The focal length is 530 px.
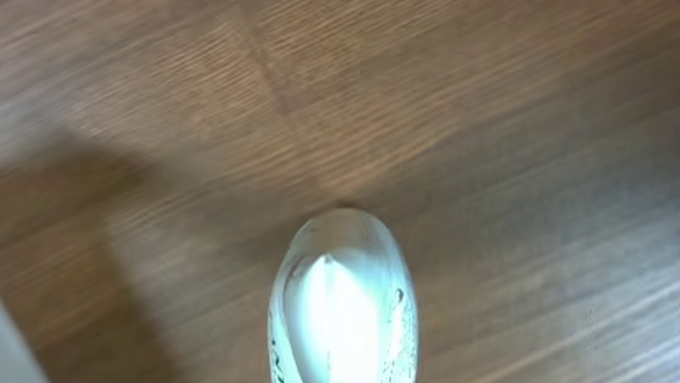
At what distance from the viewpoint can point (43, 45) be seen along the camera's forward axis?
0.261m

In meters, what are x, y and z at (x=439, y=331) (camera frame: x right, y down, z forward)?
(0.052, 0.072, 0.271)

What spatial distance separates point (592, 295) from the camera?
270 millimetres

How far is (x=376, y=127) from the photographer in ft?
0.865

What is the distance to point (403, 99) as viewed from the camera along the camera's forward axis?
0.263 m

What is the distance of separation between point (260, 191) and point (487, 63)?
128 millimetres

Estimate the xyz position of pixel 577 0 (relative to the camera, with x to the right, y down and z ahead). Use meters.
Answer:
(0.116, -0.092, 0.260)

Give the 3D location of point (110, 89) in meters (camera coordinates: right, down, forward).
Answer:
(-0.110, -0.049, 0.263)

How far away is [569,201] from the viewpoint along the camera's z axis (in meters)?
0.266

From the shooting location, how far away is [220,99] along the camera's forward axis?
263 millimetres

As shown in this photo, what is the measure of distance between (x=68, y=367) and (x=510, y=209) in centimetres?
23.9

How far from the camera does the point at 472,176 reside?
26.5cm

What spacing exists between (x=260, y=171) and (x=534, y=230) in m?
0.141

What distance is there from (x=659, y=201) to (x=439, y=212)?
0.374 feet

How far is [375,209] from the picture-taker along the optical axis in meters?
0.267

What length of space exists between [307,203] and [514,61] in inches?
4.84

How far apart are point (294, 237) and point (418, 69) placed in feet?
0.335

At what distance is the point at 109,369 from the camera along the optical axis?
27.2cm
